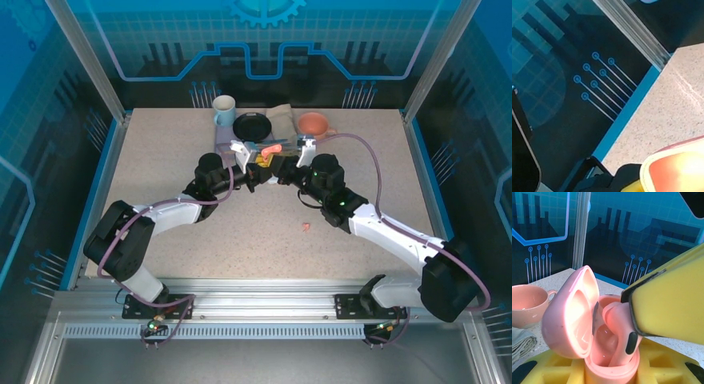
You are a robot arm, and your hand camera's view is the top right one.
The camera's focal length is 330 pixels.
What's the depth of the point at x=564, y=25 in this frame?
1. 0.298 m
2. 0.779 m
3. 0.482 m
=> 2
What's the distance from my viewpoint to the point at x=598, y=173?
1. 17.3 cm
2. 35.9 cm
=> 1
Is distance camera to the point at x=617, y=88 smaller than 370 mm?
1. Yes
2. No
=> 2
